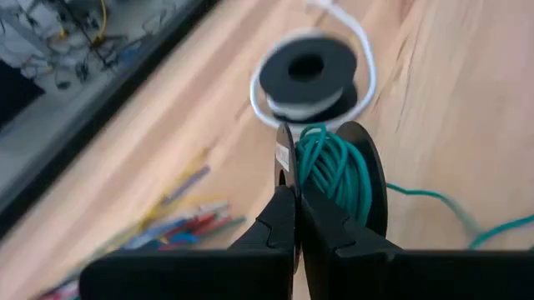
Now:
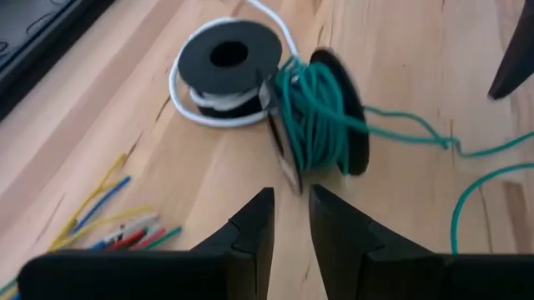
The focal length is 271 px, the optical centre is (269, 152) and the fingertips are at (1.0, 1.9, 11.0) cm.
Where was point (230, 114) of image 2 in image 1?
[301, 122]
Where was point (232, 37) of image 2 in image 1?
[310, 50]
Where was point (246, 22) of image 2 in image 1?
[324, 37]
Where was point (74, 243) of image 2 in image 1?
[164, 215]
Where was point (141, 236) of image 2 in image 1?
[212, 220]
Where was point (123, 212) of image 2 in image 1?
[202, 197]
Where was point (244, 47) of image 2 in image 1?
[321, 61]
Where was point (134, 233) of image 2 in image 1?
[207, 217]
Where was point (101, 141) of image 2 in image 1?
[191, 132]
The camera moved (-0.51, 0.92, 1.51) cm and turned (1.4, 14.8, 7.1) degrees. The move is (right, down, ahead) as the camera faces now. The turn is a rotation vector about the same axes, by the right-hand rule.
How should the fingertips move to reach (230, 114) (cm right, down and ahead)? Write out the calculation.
Same point in image 1: (301, 122)
Lens distortion: small
Corrected for the turn = (301, 122) rotated by (-1.4, -14.8, -7.1) degrees = (227, 129)
Parallax in y = 129 - 114 = 15 px
Pixels from centre = 129 - 152 = -23 px
Depth = (focal length * move down - pixels from centre * move ahead) / parallax = (271 * 0.92 - (-23) * 1.51) / 15 = (249.32 - (-34.73)) / 15 = 284.05 / 15 = 18.9 cm
Right of the camera = (x - centre x) * depth / focal length = (230 - 269) * 18.9 / 271 = -2.7 cm
Down from the camera = (y - centre y) * depth / focal length = (114 - 152) * 18.9 / 271 = -2.7 cm
Offset = (right, down, depth) - fingertips = (-2.7, -2.7, 18.9) - (1.0, 1.9, 11.0) = (-3.7, -4.6, 7.9) cm
Is that point where the fingertips would close? no
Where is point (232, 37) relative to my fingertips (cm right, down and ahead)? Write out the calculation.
Same point in image 1: (310, 50)
Lens distortion: small
Corrected for the turn = (310, 50) rotated by (-1.4, -14.8, -7.1) degrees = (227, 58)
Parallax in y = 58 - 37 = 21 px
Pixels from centre = 58 - 152 = -94 px
Depth = (focal length * move down - pixels from centre * move ahead) / parallax = (271 * 0.92 - (-94) * 1.51) / 21 = (249.32 - (-141.94)) / 21 = 391.26 / 21 = 18.6 cm
Right of the camera = (x - centre x) * depth / focal length = (232 - 269) * 18.6 / 271 = -2.5 cm
Down from the camera = (y - centre y) * depth / focal length = (37 - 152) * 18.6 / 271 = -7.9 cm
Offset = (right, down, depth) - fingertips = (-2.5, -7.9, 18.6) - (1.0, 1.9, 11.0) = (-3.5, -9.8, 7.6) cm
Is that point where the fingertips would close? no
